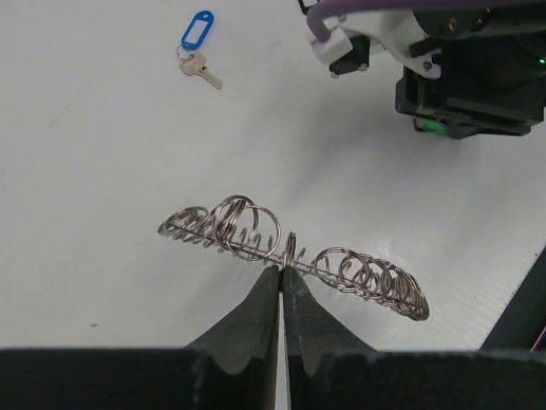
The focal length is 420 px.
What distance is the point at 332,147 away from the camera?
1.239 ft

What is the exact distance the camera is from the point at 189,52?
1.405 feet

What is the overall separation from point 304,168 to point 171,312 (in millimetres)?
172

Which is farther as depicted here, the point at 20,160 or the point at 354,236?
the point at 20,160

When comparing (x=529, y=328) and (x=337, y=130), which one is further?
(x=337, y=130)

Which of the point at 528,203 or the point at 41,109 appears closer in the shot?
the point at 528,203

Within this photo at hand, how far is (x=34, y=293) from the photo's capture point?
0.382 meters

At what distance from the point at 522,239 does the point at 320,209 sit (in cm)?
16.8

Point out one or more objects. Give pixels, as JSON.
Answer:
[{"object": "keyring", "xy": [262, 233]}]

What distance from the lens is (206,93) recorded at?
1.357 feet

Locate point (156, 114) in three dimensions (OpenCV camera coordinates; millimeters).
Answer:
(-114, -88, 415)

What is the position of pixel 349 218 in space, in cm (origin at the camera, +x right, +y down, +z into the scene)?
(6.6, 1.2, 35.7)

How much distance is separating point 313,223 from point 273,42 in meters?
0.189

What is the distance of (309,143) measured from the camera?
38.2 centimetres

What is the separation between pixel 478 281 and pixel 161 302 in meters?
0.268

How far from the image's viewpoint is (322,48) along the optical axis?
9.60 inches

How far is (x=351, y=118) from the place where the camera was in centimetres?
38.3

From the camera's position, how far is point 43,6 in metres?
0.477
